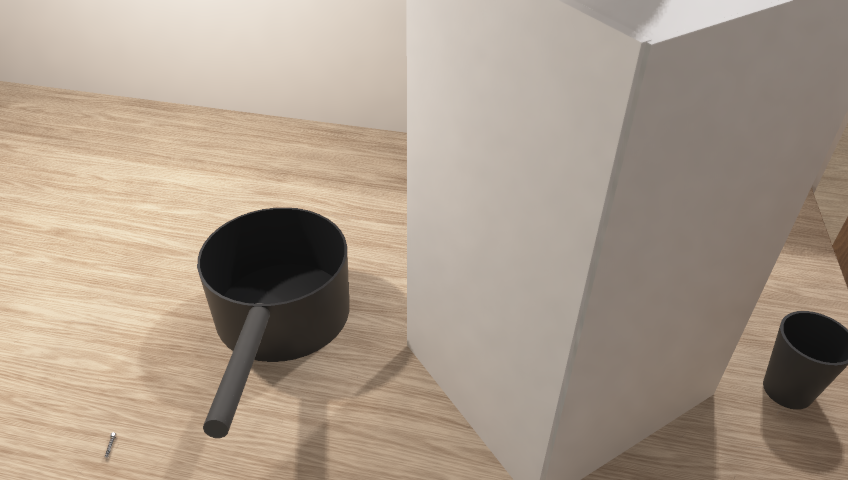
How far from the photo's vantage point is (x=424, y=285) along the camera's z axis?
71.1 centimetres

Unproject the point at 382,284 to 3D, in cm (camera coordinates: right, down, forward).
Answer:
(-5.4, 5.8, 89.4)

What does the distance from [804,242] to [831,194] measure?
1.82m

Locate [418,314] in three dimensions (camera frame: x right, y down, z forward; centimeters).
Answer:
(-0.6, 8.1, 75.2)

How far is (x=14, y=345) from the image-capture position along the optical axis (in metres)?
0.81

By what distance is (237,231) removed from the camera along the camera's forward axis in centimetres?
85.1

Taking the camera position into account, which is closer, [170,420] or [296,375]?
[170,420]

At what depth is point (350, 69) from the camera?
3.670ft

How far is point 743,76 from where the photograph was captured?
42.5 cm

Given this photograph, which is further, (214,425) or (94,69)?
(94,69)

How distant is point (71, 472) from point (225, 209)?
0.43 meters

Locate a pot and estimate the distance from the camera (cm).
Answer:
(271,274), 89.9 cm

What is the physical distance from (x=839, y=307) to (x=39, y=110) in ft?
4.21

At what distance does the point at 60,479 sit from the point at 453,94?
1.758 ft

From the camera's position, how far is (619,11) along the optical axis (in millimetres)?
390

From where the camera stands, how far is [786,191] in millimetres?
560

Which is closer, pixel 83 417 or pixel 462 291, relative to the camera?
pixel 462 291

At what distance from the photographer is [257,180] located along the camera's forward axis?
1.06 metres
